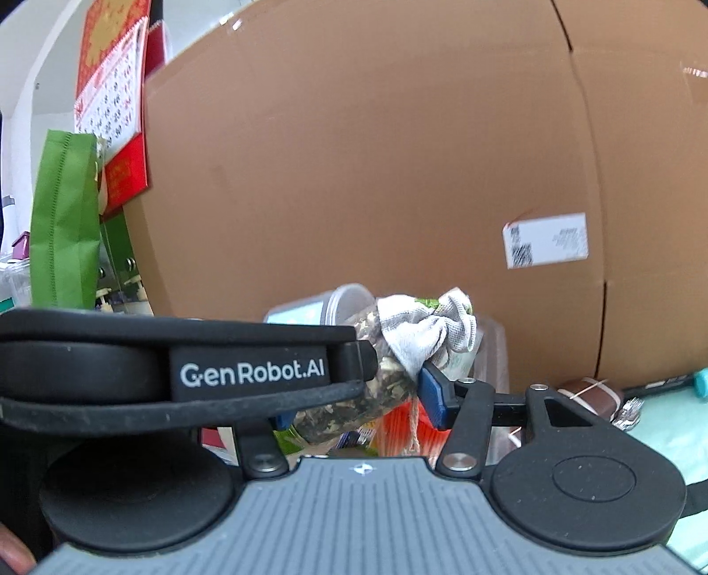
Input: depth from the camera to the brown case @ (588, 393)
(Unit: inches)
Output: 9.6 in.
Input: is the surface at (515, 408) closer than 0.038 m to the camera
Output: No.
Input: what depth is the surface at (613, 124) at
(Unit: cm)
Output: 17.5 cm.
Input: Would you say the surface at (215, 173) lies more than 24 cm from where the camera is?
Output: Yes.
